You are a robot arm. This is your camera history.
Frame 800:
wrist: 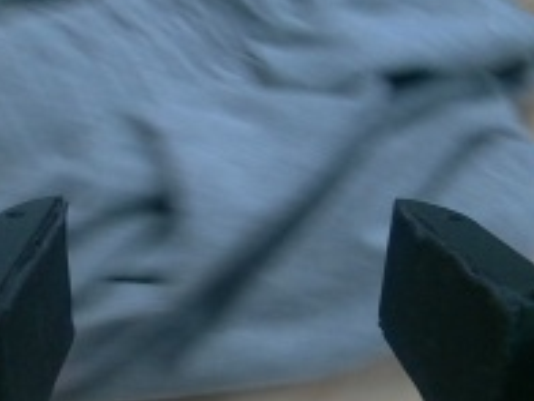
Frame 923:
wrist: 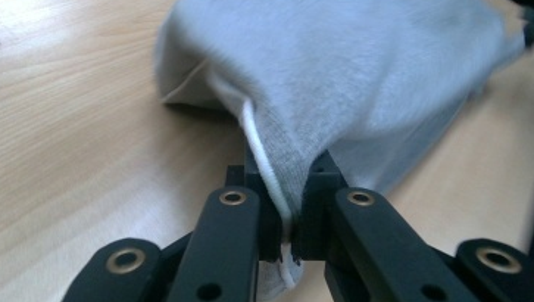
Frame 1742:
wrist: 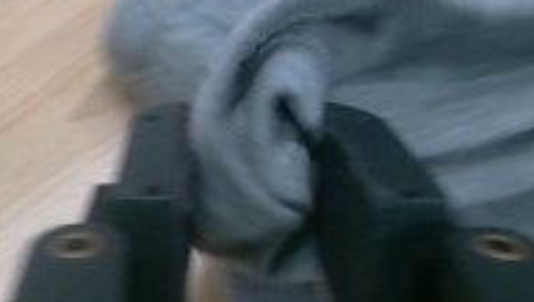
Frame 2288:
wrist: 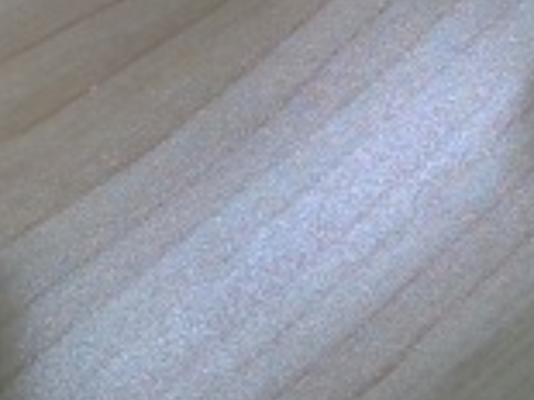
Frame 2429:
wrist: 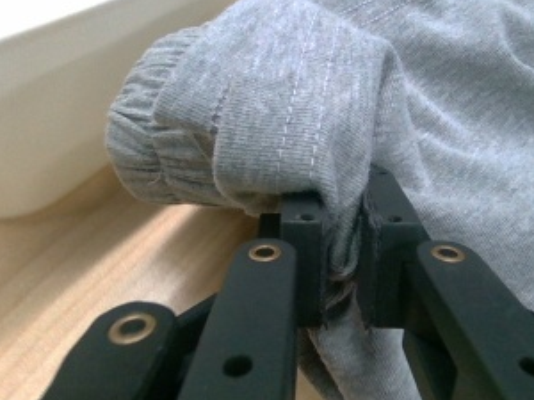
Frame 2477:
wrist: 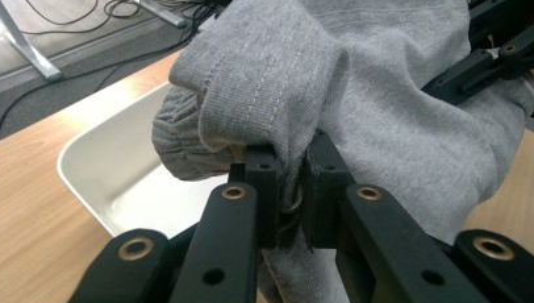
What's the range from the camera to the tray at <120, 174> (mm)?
322 mm
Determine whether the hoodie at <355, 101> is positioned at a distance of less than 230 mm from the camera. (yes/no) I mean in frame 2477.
Yes
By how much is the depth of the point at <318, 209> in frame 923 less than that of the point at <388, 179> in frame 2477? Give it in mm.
36 mm
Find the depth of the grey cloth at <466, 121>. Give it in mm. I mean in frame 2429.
146 mm
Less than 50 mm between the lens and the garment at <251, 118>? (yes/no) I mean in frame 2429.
No
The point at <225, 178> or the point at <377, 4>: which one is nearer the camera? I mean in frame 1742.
The point at <225, 178>
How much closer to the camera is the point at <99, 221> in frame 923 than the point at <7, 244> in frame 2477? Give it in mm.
119 mm
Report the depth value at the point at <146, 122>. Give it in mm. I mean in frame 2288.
112 mm
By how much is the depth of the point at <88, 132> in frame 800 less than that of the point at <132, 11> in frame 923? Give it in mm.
70 mm
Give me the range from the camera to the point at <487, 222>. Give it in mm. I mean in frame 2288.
105 mm
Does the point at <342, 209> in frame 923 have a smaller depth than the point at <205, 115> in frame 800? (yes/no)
Yes
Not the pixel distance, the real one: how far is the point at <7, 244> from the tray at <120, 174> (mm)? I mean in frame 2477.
125 mm
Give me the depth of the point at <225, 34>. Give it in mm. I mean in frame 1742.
149 mm
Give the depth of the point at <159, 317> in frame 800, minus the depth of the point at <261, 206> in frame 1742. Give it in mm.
57 mm
